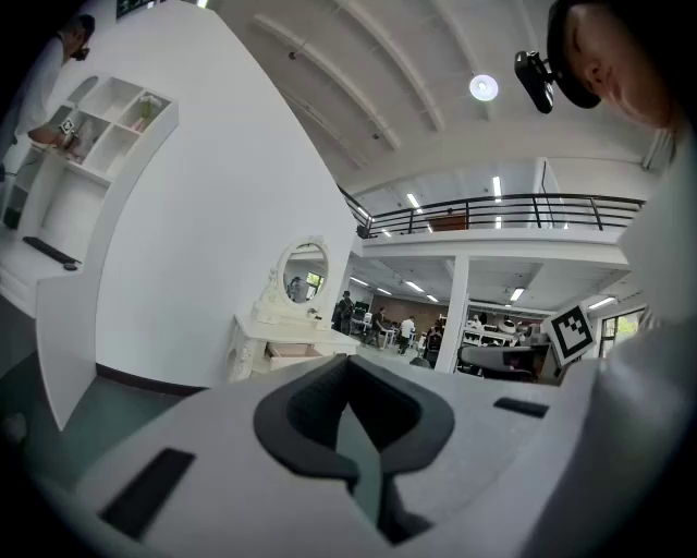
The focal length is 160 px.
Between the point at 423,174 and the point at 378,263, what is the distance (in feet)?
9.493

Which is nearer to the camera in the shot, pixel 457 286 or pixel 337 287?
pixel 337 287

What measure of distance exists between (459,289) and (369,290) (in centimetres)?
442.2

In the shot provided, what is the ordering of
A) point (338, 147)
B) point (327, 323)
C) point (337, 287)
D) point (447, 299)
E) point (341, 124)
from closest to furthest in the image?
1. point (327, 323)
2. point (337, 287)
3. point (341, 124)
4. point (338, 147)
5. point (447, 299)

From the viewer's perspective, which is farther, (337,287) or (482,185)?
(482,185)

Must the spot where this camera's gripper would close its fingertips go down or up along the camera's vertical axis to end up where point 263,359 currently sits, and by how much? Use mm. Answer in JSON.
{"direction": "down", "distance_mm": 438}

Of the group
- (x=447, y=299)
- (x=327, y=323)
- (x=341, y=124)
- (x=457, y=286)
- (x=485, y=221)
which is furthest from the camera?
(x=447, y=299)

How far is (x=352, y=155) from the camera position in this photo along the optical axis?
15.589 feet

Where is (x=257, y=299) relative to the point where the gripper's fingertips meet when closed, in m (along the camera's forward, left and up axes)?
(1.075, 0.711, -0.132)

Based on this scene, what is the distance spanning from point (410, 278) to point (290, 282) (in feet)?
16.730

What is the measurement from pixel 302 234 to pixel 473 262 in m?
3.226

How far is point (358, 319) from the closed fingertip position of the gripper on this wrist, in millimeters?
6604

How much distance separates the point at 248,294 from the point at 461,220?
391.0cm

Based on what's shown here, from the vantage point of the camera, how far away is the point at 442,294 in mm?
6250

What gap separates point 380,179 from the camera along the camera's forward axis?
181.82 inches

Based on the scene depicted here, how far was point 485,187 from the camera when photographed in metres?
4.005

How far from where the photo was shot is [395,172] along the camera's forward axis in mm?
4303

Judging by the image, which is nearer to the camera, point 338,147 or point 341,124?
point 341,124

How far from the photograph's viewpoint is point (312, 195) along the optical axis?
1477mm

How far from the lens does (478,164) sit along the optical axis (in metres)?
2.796

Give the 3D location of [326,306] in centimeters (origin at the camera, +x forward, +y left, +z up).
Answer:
(163.9, 21.6, -31.8)

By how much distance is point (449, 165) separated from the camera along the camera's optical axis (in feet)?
10.796

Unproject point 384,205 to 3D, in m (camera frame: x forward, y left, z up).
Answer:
(6.043, -1.472, 2.750)

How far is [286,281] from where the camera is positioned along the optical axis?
136.9 centimetres

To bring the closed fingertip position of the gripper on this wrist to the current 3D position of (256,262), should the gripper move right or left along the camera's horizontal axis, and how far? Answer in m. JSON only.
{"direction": "left", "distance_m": 0.709}

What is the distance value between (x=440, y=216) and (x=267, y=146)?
3643 millimetres

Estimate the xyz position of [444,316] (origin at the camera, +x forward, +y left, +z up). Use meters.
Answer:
(6.298, -4.166, -1.759)
